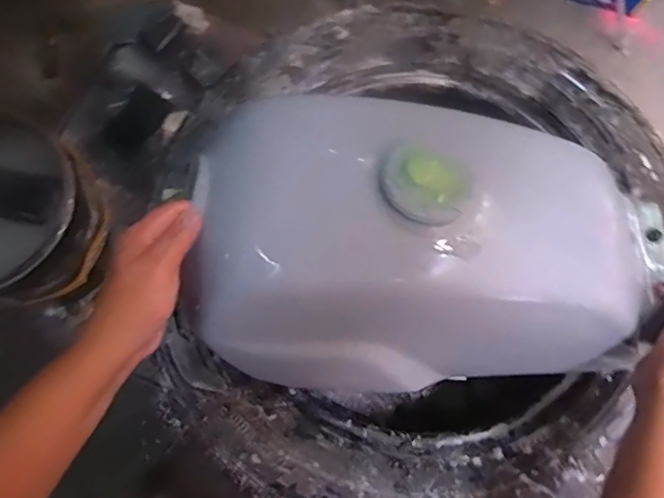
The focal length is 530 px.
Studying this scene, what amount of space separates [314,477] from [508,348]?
0.24 meters

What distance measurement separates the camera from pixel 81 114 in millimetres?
899

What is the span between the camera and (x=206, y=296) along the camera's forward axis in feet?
1.47

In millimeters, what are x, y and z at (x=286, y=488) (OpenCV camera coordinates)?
(-46, 245, 545)

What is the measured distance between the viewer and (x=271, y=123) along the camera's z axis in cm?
46.6

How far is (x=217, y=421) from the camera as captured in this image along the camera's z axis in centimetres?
56.1

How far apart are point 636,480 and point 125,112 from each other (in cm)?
87.8

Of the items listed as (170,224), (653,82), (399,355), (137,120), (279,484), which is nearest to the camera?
(170,224)

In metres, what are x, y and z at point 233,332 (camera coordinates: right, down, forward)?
(-0.085, 0.071, 0.456)

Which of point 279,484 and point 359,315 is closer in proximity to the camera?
point 359,315

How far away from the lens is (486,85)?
26.33 inches

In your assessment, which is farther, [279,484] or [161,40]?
[161,40]

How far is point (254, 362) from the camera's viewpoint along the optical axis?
1.567 ft

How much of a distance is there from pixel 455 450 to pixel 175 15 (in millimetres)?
844

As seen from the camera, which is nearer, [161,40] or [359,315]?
[359,315]

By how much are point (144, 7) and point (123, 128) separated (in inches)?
9.17

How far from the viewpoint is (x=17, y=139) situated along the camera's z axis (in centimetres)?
67.7

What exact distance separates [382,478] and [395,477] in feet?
0.04

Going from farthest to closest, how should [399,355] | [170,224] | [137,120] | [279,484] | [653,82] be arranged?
[653,82]
[137,120]
[279,484]
[399,355]
[170,224]

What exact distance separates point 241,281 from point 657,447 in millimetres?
354

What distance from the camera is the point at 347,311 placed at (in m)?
0.44

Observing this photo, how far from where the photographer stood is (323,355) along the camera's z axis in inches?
18.51

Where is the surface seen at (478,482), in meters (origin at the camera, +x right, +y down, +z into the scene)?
(0.151, 0.240, 0.540)
